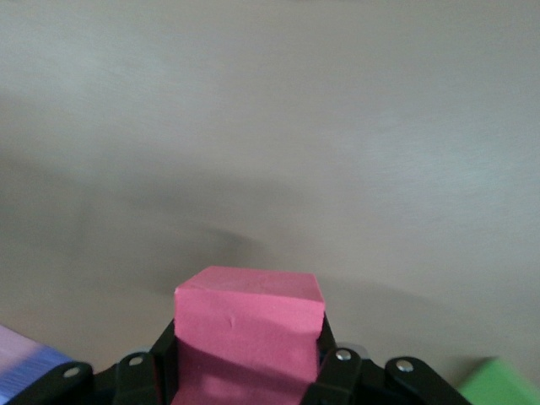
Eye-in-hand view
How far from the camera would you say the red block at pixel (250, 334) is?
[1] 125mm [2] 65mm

1

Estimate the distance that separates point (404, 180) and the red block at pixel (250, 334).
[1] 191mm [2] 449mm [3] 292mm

1

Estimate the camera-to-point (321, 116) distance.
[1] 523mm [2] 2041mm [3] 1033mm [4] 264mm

4

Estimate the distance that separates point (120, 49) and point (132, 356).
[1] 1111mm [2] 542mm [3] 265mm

3

